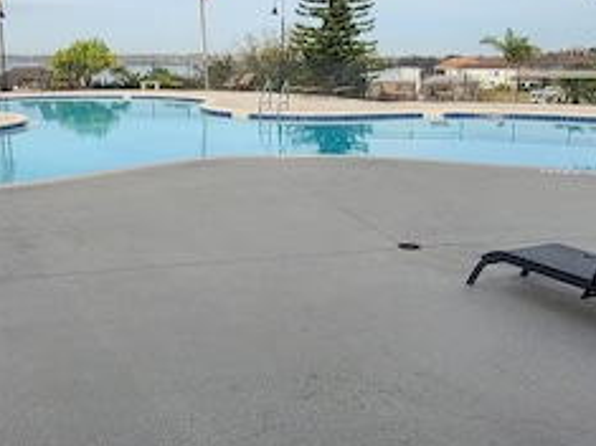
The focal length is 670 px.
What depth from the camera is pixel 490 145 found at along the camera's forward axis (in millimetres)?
12394

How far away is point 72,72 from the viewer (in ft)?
73.9

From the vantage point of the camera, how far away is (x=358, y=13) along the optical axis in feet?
80.5

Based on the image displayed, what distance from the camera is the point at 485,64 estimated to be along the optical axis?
48.9 metres
